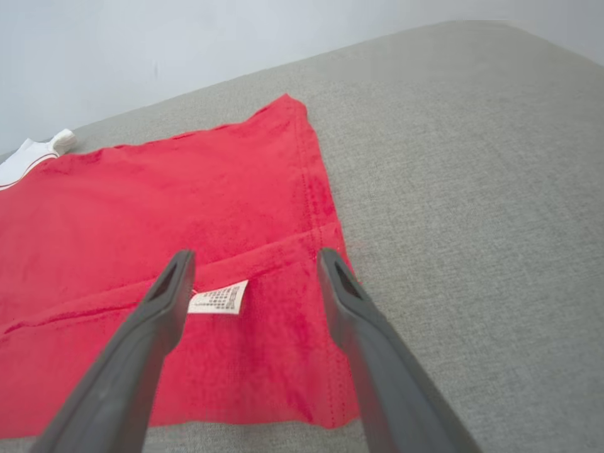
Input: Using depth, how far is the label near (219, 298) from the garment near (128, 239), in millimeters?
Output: approximately 110 millimeters
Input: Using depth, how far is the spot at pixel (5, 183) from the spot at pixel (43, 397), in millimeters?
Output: approximately 274 millimeters
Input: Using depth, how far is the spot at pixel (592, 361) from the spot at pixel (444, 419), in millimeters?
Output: approximately 124 millimeters
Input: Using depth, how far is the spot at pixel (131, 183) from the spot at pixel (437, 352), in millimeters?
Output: approximately 250 millimeters
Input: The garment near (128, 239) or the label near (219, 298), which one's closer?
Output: the label
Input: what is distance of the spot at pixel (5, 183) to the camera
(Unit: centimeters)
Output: approximately 29.7 centimeters
